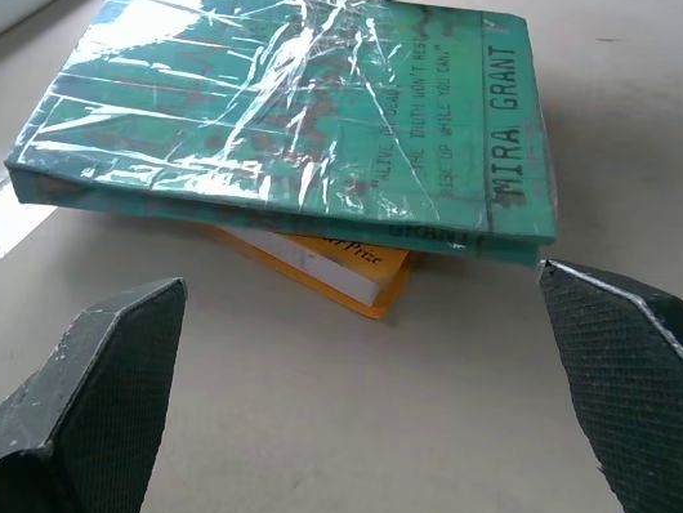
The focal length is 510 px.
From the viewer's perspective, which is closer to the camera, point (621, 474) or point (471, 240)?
point (621, 474)

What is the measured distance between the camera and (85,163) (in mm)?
184

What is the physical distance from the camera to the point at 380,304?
8.31 inches

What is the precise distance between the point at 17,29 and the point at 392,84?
0.820 ft

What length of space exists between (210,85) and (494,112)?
4.77 inches

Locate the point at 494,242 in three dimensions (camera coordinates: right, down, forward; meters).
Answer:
(0.056, -0.005, 0.190)

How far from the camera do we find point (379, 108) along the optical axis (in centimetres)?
21.6

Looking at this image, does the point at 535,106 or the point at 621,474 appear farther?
the point at 535,106

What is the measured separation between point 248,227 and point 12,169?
0.298 feet

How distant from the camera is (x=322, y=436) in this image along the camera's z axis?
0.585 ft

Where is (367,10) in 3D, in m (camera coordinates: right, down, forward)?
(0.013, -0.123, 0.255)

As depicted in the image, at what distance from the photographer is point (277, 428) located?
0.586ft

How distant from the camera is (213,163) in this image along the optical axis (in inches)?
7.46

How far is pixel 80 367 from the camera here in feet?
0.204

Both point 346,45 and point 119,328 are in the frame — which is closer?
point 119,328

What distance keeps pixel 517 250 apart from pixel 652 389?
125 millimetres

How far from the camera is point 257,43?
0.766 feet

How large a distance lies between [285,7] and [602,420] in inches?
9.26

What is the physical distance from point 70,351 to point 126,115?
15.9 centimetres

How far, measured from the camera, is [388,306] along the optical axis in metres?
0.213

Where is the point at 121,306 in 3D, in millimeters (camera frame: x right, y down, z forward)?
(-33, 8, 75)
